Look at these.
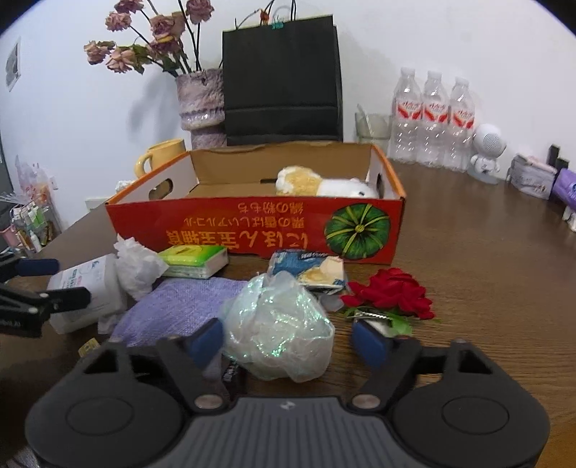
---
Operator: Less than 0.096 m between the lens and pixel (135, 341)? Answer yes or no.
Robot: no
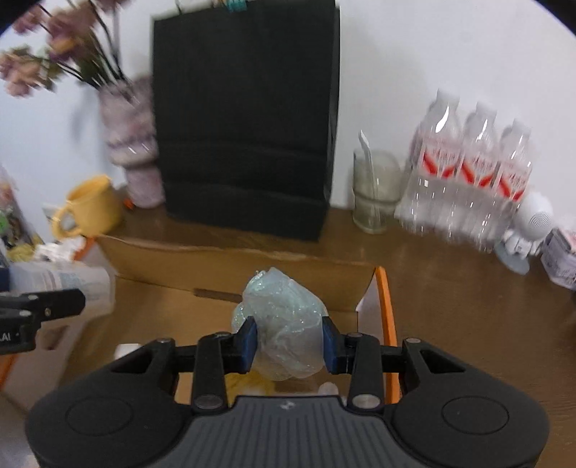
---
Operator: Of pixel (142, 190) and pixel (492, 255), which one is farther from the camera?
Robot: pixel (142, 190)
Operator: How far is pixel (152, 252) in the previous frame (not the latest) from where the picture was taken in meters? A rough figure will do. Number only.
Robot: 0.22
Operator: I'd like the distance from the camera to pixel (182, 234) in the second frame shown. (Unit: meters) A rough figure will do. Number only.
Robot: 0.39
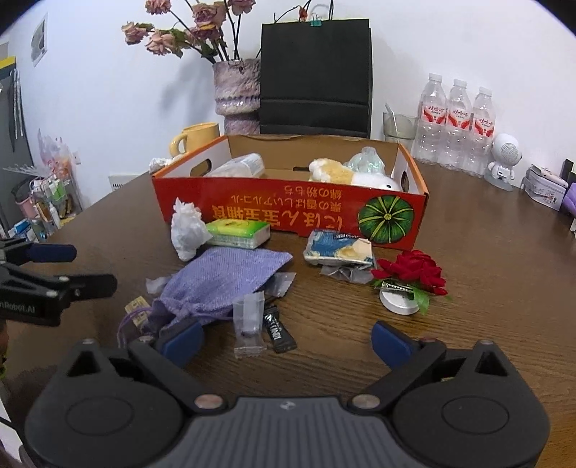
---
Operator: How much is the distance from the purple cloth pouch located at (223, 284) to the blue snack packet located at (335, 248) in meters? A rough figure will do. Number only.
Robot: 0.11
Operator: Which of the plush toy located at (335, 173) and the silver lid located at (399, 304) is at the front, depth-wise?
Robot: silver lid
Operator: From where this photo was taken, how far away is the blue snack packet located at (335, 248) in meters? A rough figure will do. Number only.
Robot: 0.26
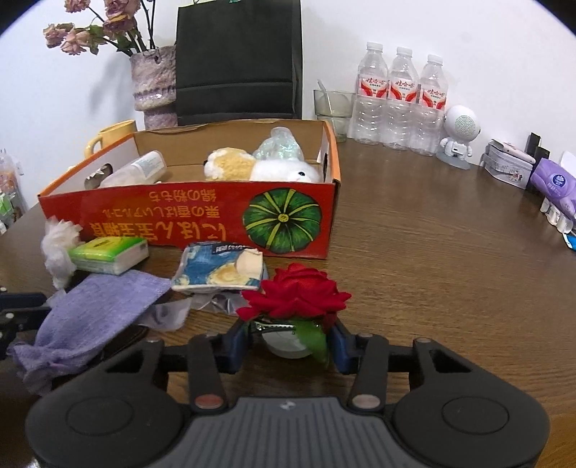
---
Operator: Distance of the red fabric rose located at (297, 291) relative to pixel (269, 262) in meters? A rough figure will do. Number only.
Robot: 0.10
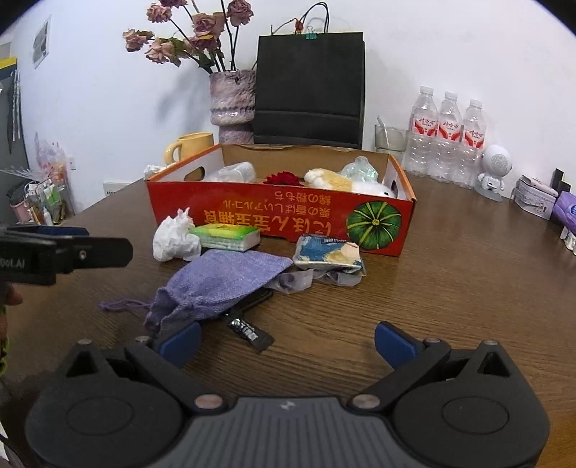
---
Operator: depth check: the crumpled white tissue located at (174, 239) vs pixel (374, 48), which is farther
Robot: pixel (374, 48)
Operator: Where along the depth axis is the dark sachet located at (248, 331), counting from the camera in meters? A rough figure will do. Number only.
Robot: 0.20
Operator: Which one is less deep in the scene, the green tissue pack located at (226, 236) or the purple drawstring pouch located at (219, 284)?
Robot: purple drawstring pouch
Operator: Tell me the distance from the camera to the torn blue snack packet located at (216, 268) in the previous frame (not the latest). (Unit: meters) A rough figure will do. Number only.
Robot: 0.19
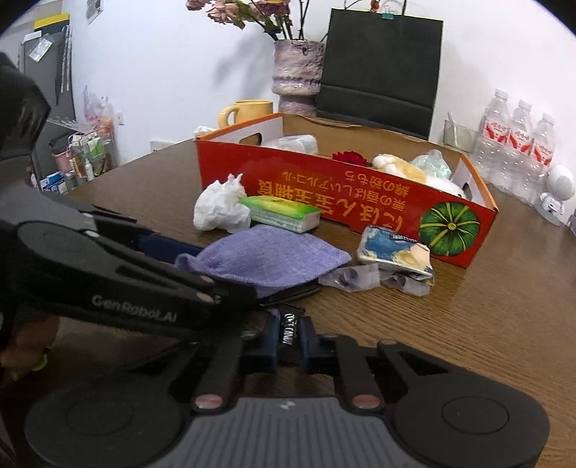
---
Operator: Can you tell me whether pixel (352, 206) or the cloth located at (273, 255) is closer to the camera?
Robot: cloth located at (273, 255)
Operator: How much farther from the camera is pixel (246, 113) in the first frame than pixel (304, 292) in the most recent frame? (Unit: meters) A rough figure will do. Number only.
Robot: 0.32
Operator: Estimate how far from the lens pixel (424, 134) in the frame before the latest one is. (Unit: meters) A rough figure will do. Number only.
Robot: 0.52
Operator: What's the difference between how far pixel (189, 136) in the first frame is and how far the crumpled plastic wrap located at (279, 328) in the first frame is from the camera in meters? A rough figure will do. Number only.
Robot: 0.60
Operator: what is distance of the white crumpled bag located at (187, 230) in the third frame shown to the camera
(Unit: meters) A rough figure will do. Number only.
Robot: 0.25
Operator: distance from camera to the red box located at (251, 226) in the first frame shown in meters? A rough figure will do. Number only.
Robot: 0.25
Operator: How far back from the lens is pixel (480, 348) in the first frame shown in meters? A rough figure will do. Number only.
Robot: 0.16
